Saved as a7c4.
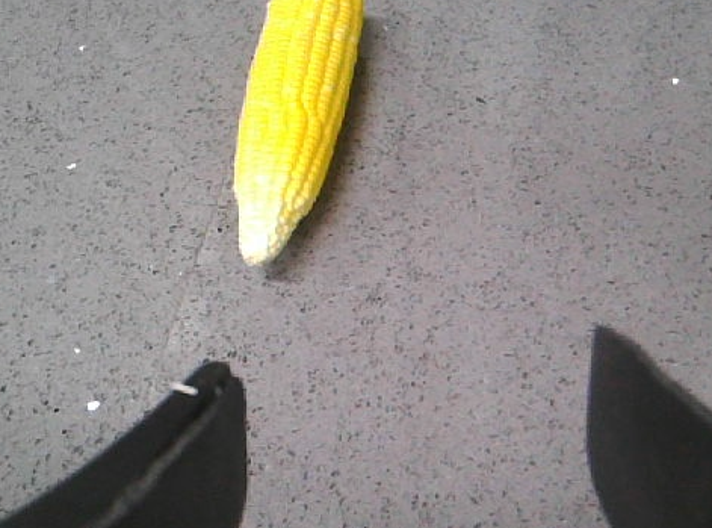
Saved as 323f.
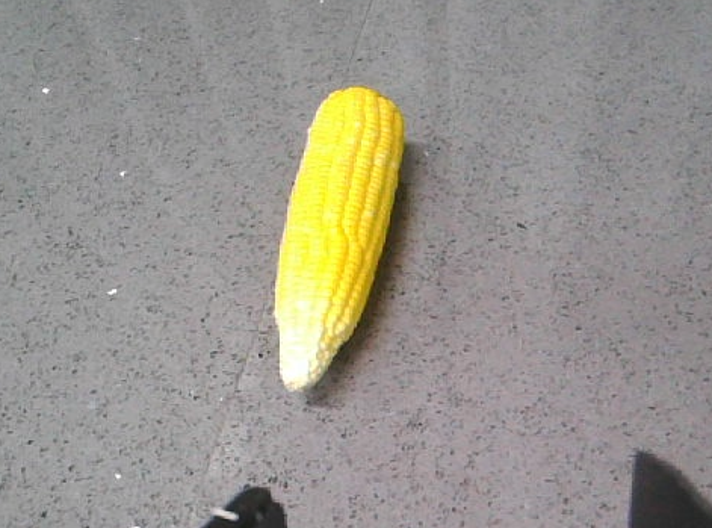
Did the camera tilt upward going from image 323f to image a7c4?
no
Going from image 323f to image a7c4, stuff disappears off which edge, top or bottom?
top
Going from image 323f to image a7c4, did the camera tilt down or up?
down
